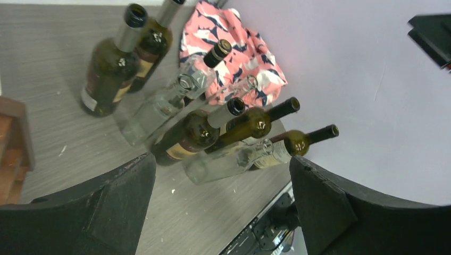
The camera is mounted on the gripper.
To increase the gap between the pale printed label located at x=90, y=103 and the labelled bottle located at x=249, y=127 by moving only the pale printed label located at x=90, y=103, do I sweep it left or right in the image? left
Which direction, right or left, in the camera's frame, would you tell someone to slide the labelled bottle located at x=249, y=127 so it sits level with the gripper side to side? left
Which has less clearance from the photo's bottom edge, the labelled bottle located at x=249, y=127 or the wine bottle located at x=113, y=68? the labelled bottle
